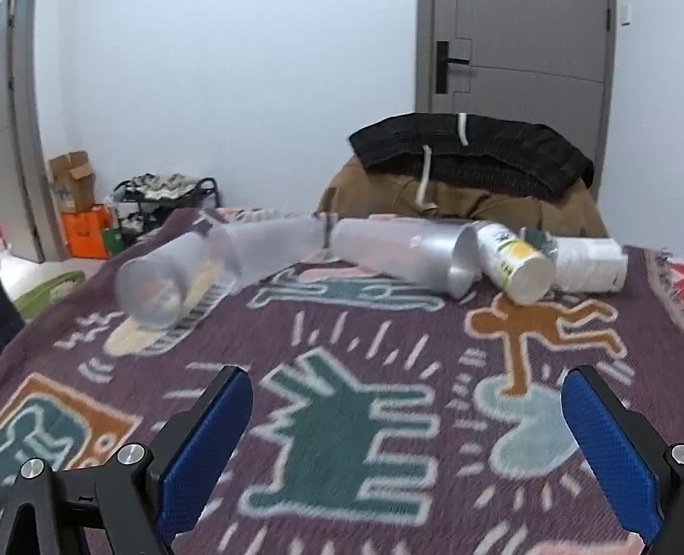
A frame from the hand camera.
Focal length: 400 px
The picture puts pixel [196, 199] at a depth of 74.8 inches.
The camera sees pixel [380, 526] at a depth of 8.6 inches.
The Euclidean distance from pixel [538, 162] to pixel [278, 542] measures 27.1 inches.
